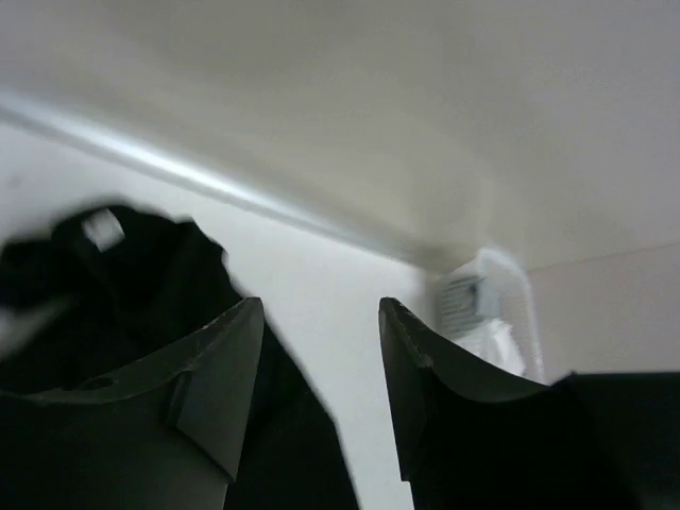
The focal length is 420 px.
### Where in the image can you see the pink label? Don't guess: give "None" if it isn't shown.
None

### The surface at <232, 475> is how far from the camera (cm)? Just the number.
10.7

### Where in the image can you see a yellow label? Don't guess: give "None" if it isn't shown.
None

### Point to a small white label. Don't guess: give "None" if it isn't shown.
<103, 228>

